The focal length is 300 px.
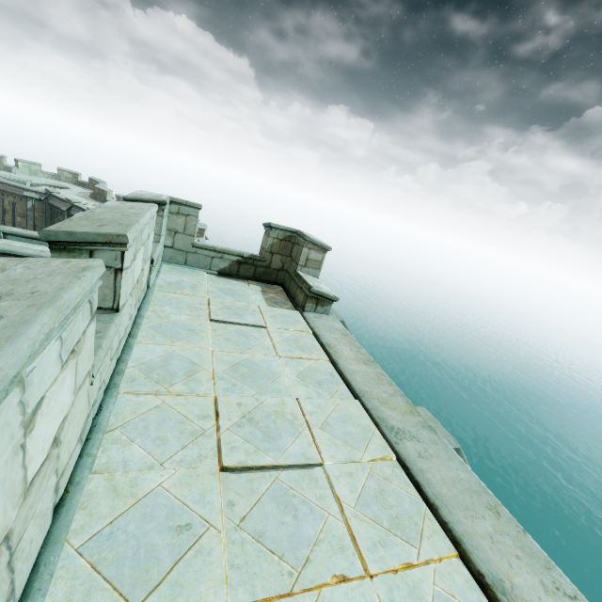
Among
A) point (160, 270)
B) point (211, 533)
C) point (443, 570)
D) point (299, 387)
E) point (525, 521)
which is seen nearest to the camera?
point (211, 533)

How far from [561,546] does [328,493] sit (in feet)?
192

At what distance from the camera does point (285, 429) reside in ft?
9.67

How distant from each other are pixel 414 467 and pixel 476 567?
2.68ft

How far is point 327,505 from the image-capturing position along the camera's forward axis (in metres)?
2.38

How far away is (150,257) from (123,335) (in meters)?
1.87

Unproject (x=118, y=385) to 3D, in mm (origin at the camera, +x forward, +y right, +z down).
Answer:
(2838, -1716, 794)

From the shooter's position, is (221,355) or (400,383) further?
(400,383)

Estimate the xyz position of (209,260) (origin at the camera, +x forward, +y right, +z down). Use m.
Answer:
(6.61, -2.01, -0.90)

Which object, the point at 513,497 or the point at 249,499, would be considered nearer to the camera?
the point at 249,499

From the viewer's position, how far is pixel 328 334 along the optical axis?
209 inches

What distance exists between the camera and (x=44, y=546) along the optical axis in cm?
162

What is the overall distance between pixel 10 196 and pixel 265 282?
3524cm

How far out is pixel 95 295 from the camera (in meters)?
1.86

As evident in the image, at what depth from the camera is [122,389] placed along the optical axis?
2820 millimetres

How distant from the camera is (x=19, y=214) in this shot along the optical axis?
28984mm

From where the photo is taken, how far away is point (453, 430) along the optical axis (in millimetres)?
49719

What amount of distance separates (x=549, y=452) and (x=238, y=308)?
8183 cm

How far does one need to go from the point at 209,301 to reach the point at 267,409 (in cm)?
268

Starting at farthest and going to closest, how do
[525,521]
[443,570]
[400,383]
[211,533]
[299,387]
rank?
[400,383], [525,521], [299,387], [443,570], [211,533]

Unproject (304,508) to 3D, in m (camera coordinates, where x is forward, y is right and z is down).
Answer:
(2.30, 0.03, 1.58)

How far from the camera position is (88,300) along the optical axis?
5.82ft

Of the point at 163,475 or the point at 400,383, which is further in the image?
the point at 400,383
